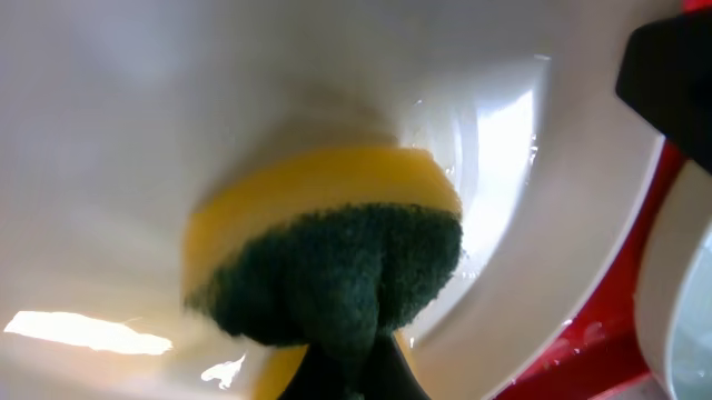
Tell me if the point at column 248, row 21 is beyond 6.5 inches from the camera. No
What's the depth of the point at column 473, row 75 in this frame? 0.086 metres
